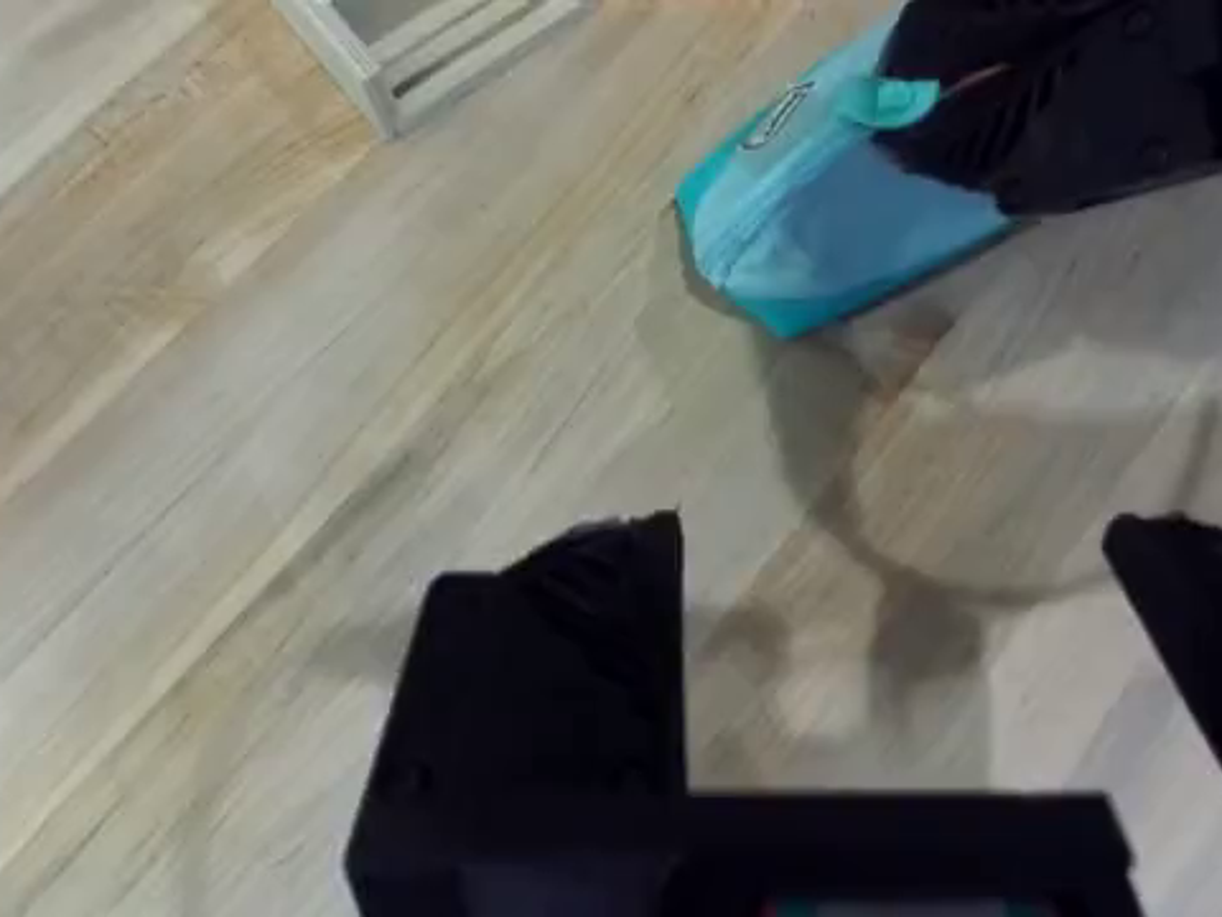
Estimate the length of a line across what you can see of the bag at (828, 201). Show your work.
True span ≈ 8.3 cm
Edges: (774, 106), (884, 298)
Apparent span = √((884 - 774)² + (298 - 106)²) = 221 px
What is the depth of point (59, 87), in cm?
36.8
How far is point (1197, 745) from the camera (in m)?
0.353
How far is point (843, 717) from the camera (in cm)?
34.3
